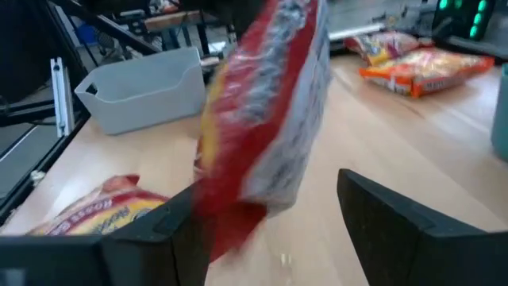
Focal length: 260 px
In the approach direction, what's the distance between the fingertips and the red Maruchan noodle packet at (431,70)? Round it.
11 inches
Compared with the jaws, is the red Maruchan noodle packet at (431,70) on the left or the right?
Right
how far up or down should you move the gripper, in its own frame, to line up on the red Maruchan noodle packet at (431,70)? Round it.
1 inch up
